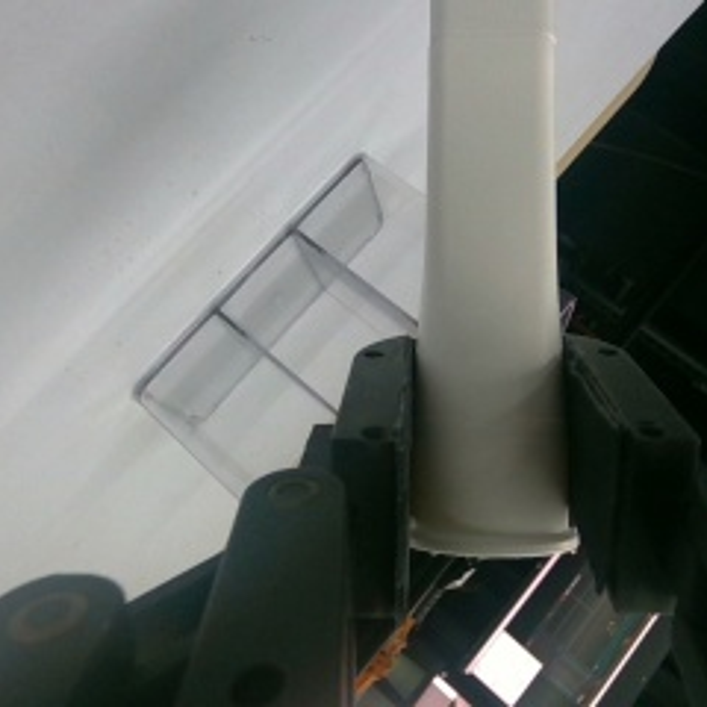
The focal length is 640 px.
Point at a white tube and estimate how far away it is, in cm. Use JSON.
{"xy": [487, 452], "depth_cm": 8.2}
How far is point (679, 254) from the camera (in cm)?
212.7
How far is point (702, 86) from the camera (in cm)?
211.9
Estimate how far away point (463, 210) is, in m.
0.085
